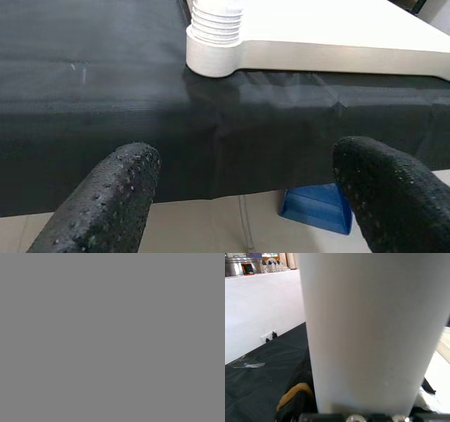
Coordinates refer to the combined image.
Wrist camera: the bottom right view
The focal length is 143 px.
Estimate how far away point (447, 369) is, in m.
0.309
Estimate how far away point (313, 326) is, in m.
0.056
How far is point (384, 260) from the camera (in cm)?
3.9
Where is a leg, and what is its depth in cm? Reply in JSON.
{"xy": [365, 330], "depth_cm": 4.8}
